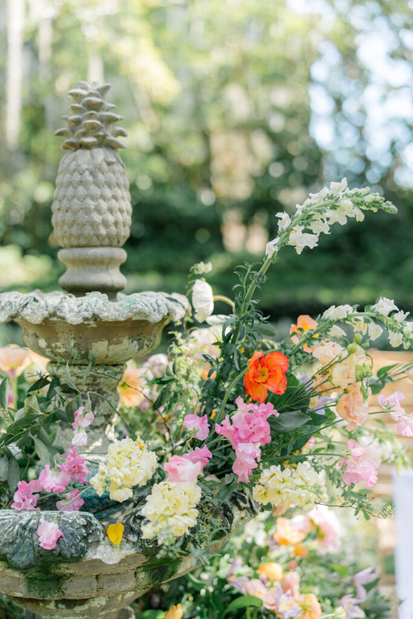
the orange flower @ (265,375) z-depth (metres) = 1.079
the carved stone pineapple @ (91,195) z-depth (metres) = 1.288
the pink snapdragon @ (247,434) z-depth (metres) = 1.072
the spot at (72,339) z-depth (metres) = 1.222
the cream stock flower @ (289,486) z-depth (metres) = 1.082
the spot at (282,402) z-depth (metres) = 1.153
